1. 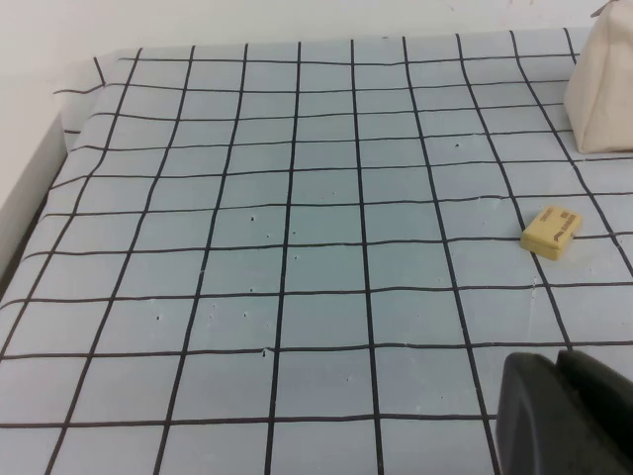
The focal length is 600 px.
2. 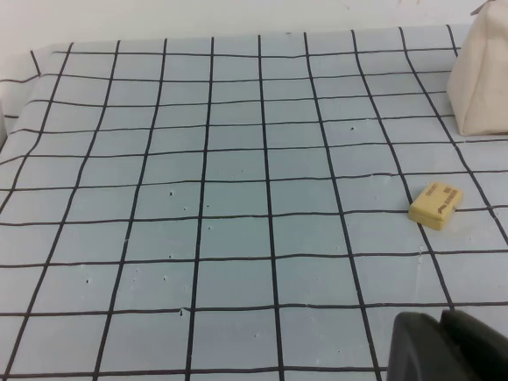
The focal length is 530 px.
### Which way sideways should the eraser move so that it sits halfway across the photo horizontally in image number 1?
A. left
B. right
A.

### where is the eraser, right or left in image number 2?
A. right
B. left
A.

